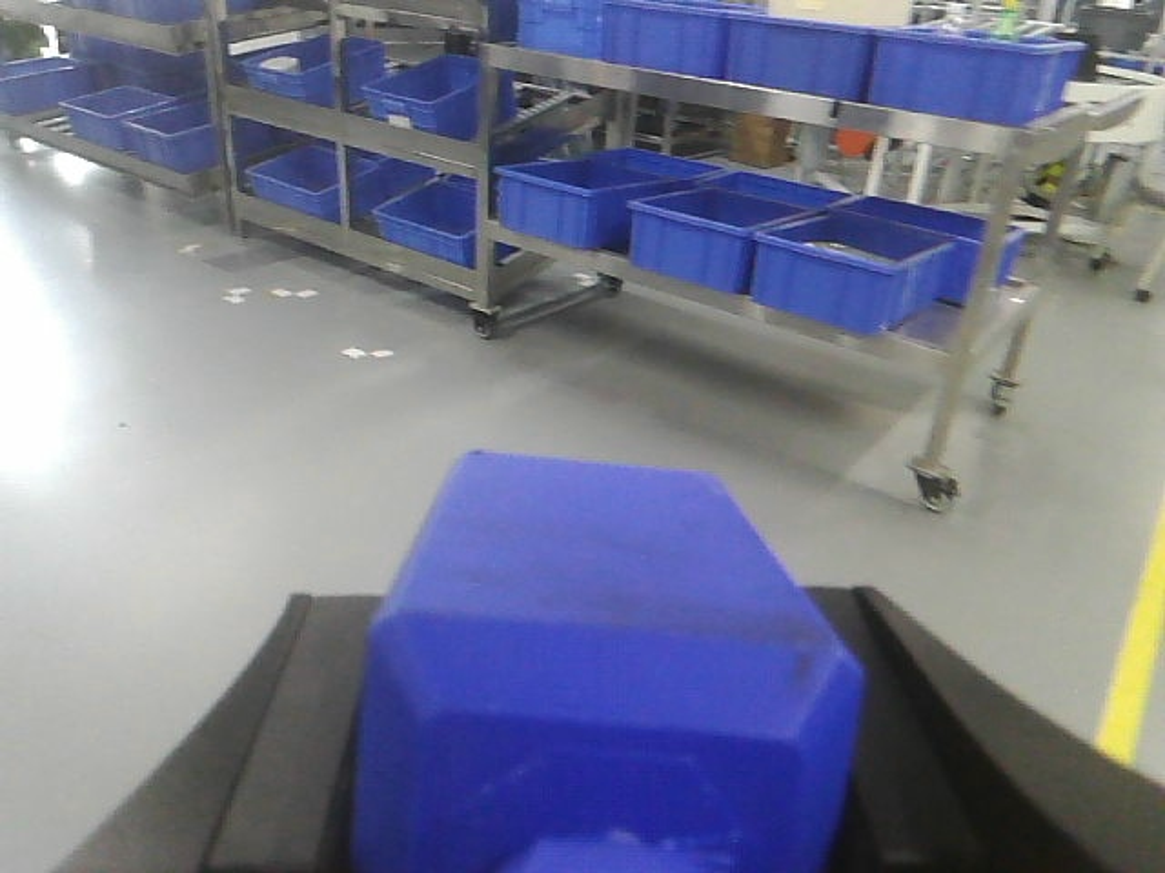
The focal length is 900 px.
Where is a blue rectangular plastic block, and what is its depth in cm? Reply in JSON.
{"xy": [807, 277], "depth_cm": 207.0}
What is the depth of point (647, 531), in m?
0.10
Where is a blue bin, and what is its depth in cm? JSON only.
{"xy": [601, 664], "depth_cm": 7.5}
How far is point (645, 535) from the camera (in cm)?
10.0
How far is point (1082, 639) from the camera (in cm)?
170.7
